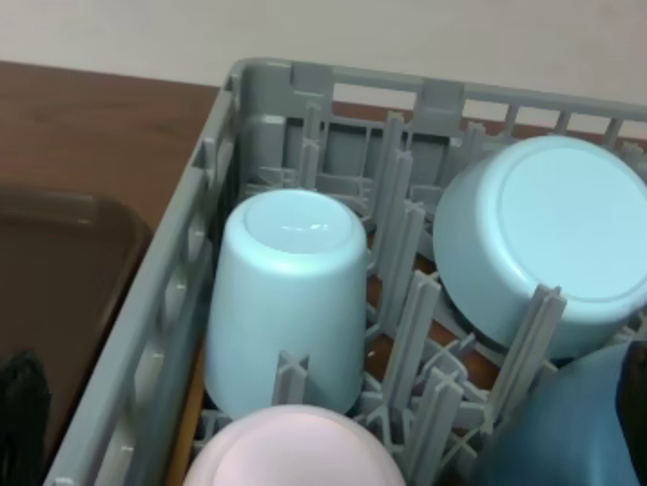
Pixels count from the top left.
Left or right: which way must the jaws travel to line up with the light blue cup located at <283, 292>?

Left

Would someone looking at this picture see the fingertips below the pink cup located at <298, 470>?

No

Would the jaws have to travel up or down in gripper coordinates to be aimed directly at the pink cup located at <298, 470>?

Down

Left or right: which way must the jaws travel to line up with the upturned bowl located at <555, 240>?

Right

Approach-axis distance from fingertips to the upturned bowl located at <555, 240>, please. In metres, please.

0.171 metres

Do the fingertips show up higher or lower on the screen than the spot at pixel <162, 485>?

Higher

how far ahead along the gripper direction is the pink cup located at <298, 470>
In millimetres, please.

31 millimetres

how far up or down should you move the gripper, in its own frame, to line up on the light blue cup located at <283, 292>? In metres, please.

0.057 metres down

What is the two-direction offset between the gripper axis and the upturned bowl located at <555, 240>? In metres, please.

0.111 metres right; 0.070 metres down

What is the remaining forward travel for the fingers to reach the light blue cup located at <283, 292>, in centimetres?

10.9 centimetres

